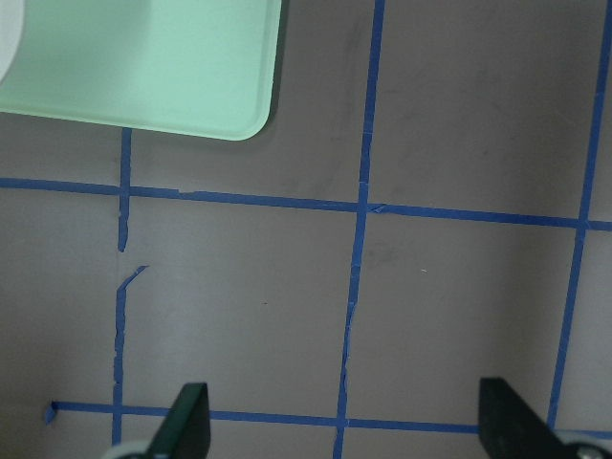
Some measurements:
Getting the TCP in line with the pale green tray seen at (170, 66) takes 150 mm to the left and 191 mm up.
Moving straight along its axis, the tool tip reaches the level of the pale green tray after 297 mm.
